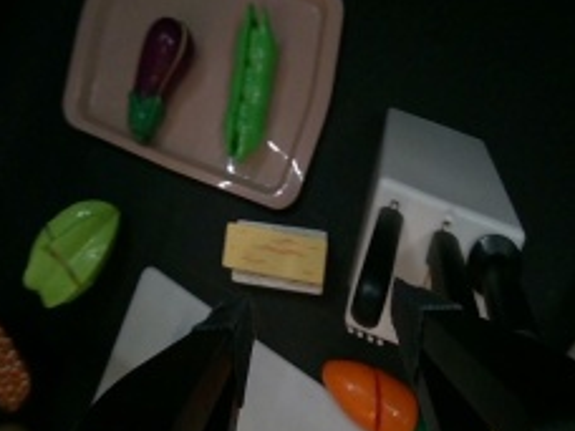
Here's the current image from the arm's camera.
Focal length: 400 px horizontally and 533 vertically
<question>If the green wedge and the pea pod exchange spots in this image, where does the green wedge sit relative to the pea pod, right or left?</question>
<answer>right</answer>
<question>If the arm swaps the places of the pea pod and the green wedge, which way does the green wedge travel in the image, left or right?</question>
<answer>right</answer>
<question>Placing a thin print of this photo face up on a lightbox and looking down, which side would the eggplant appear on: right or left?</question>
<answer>left</answer>
